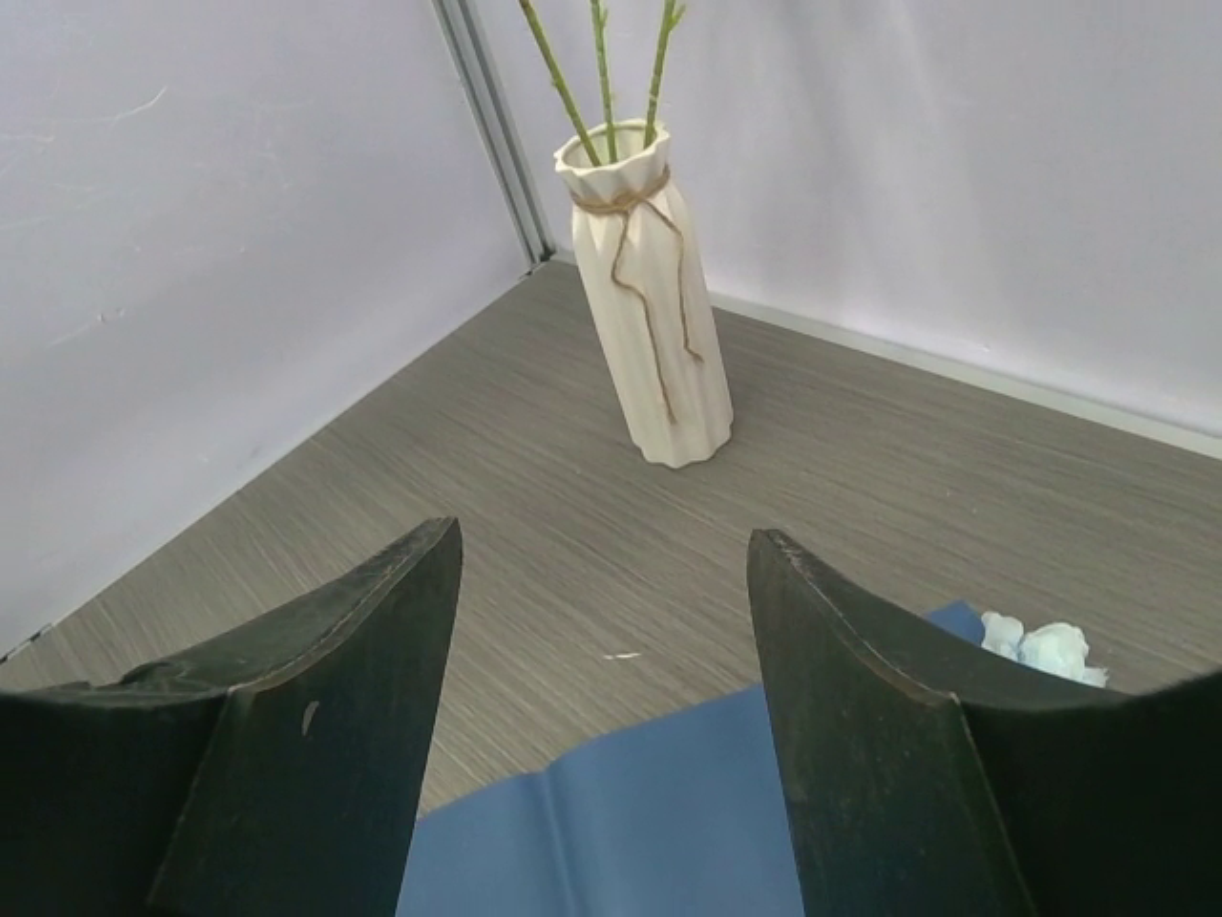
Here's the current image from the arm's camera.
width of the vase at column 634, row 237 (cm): 8
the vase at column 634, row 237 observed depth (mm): 443
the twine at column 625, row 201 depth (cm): 43
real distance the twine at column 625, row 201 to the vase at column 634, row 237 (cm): 2
